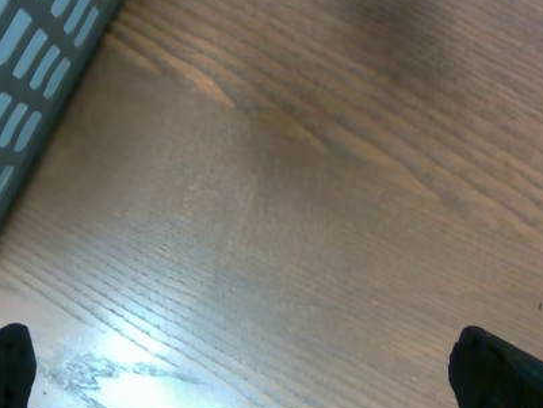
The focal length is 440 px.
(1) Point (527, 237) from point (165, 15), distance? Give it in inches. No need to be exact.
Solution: 12 in.
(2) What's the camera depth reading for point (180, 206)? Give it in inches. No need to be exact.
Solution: 12 in.
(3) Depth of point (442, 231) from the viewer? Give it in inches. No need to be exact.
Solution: 13 in.
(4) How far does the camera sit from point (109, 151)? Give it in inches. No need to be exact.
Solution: 12 in.
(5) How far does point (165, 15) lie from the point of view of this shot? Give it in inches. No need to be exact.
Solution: 12 in.
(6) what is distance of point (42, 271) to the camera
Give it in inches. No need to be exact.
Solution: 12 in.
